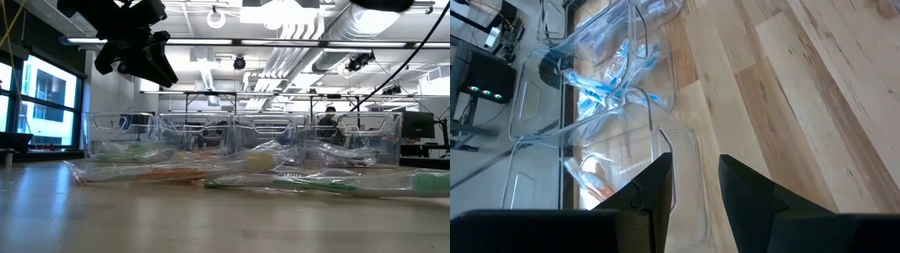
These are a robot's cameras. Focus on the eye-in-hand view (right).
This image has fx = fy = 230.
Depth-wise, along the approach, the bins located at (x=695, y=183) lies in front of the fingers by 132 millimetres.
On the wrist cam picture, the bins located at (x=695, y=183) is away from where the fingers aim, vertically, by 96 millimetres down.
